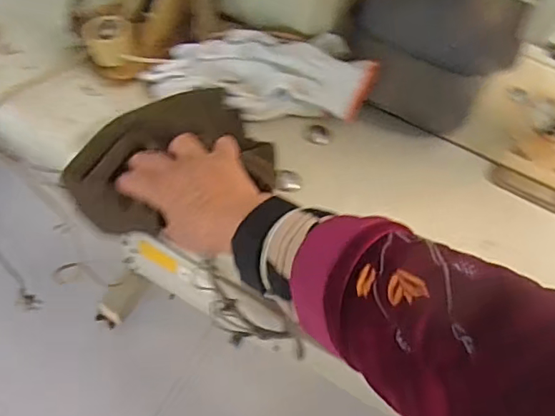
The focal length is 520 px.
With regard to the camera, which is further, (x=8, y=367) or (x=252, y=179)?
(x=8, y=367)

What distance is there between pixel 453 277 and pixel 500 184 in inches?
12.76

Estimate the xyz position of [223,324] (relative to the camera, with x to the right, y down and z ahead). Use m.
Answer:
(-0.067, 0.144, 0.649)

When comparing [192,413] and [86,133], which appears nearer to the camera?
[86,133]

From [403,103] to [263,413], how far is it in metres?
0.809

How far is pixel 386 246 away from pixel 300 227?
2.36 inches

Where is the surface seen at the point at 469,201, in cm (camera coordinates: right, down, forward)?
(18.7, -0.7, 51.2)

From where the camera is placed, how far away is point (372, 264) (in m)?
0.274

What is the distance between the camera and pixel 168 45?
572mm

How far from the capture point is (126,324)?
3.798 ft

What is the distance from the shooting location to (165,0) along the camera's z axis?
1.821 ft

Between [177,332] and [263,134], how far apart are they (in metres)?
0.743

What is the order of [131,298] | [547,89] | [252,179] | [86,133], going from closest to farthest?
[252,179] → [86,133] → [547,89] → [131,298]

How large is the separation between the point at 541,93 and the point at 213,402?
2.855 ft

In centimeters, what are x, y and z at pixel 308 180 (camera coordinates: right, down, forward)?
(3.0, -2.7, 50.5)

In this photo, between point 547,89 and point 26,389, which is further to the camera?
point 26,389

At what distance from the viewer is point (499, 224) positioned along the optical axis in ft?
1.634

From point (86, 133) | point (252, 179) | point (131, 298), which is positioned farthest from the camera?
point (131, 298)

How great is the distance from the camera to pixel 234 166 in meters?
0.418

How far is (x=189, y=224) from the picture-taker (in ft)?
1.260

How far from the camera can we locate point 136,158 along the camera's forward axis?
0.460m

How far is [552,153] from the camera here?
55.6 cm

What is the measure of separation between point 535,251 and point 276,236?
29.1cm
